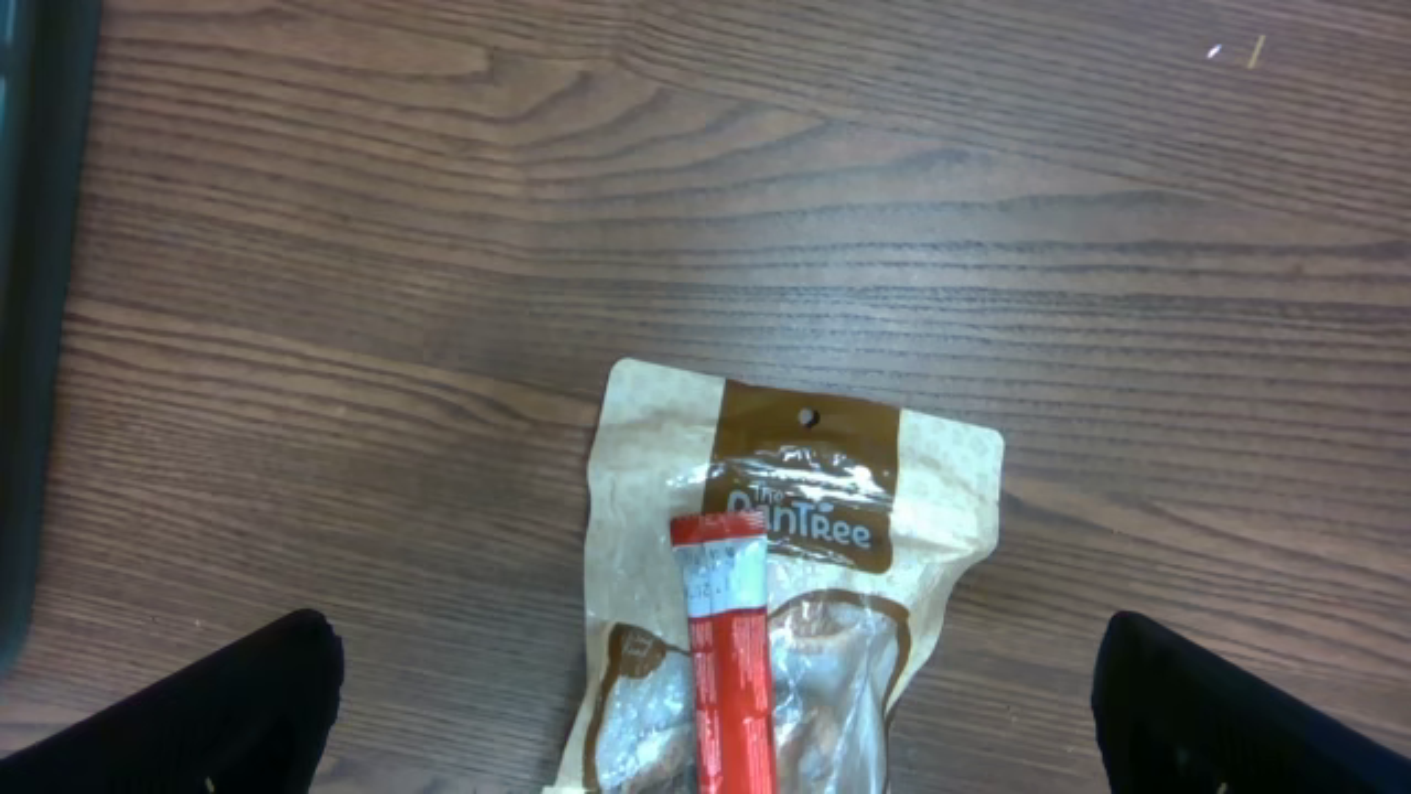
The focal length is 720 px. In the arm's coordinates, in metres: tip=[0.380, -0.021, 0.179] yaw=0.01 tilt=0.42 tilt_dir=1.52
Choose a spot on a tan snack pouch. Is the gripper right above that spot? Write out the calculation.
Tan snack pouch: at (869, 475)
Where the gripper would land: (693, 477)
Gap right in the image: about 0.066 m
Gap up in the image: about 0.000 m
Image right, in the arm's axes = (cos(yaw), sin(yaw)) = (cos(0.01), sin(0.01)) = (1.000, 0.010)
Image up, in the arm's axes = (-sin(yaw), cos(yaw)) = (-0.010, 1.000)
Move = gap right * image right + gap up * image up = 0.066 * (1.000, 0.010) + 0.000 * (-0.010, 1.000) = (0.066, 0.001) m
Goal = tip + move = (0.380, -0.021) + (0.066, 0.001) = (0.446, -0.020) m
Length of the move = sqrt(0.066^2 + 0.001^2) = 0.066 m
Lined up (within 0.02 m)? 0.066 >= 0.02, so no
